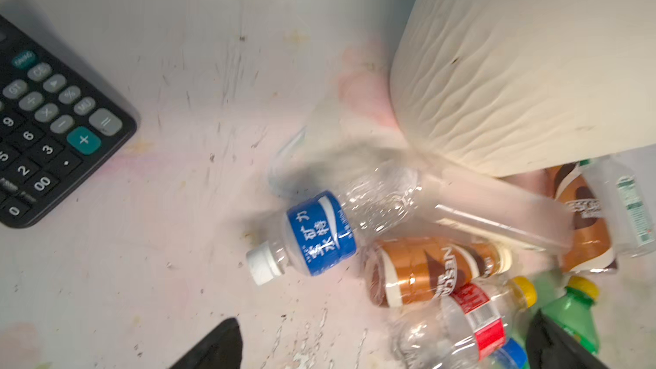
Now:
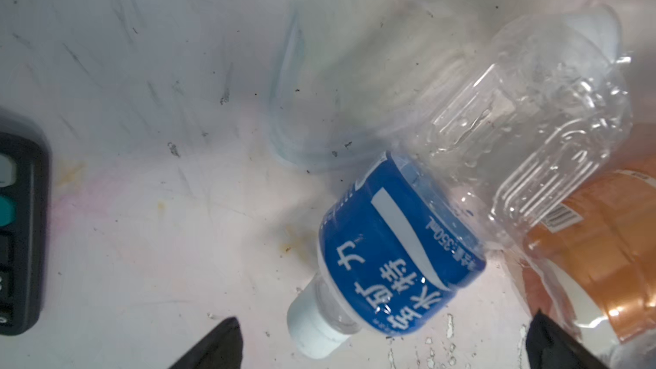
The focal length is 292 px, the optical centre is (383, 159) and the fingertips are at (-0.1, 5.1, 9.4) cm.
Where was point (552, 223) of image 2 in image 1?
[387, 241]
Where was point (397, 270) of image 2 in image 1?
[321, 225]
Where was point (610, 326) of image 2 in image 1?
[399, 288]
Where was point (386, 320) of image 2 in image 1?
[308, 247]
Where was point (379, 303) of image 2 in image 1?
[308, 238]
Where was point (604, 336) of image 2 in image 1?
[395, 292]
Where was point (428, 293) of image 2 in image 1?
[330, 241]
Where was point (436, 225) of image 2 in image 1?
[342, 213]
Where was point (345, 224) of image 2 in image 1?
[303, 206]
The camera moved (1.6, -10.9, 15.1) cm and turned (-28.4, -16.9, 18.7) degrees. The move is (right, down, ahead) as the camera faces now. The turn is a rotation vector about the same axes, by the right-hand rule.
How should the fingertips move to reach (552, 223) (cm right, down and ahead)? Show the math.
Match in image 1: (387, 241)
Lens distortion: small
Corrected for the turn = (387, 241) rotated by (28.4, 16.9, -18.7) degrees = (479, 74)
Disparity in y = 74 - 223 = -149 px
Pixels from centre = 74 - 159 = -85 px
Depth = (focal length * move down - pixels from centre * move ahead) / disparity = (292 * (-10.9) - (-85) * 15.1) / (-149) = (-3182.8 - (-1283.5)) / (-149) = -1899.3 / (-149) = 12.7 cm
Right of the camera ≈ 7.4 cm
Down from the camera ≈ 2.6 cm
Offset = (right, down, depth) - fingertips = (7.4, 2.6, 12.7) - (-0.1, 5.1, 9.4) = (7.5, -2.5, 3.3) cm
Between the fingers? no
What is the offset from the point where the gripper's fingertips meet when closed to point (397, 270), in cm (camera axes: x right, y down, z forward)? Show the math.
Match in image 1: (321, 225)
Lens distortion: small
Corrected for the turn = (321, 225) rotated by (28.4, 16.9, -18.7) degrees = (408, 81)
Disparity in y = 81 - 270 = -189 px
Pixels from centre = 81 - 159 = -78 px
Depth = (focal length * move down - pixels from centre * move ahead) / disparity = (292 * (-10.9) - (-78) * 15.1) / (-189) = (-3182.8 - (-1177.8)) / (-189) = -2005 / (-189) = 10.6 cm
Right of the camera ≈ 0.5 cm
Down from the camera ≈ 3.7 cm
Offset = (right, down, depth) - fingertips = (0.5, 3.7, 10.6) - (-0.1, 5.1, 9.4) = (0.6, -1.4, 1.2) cm
Between the fingers? no
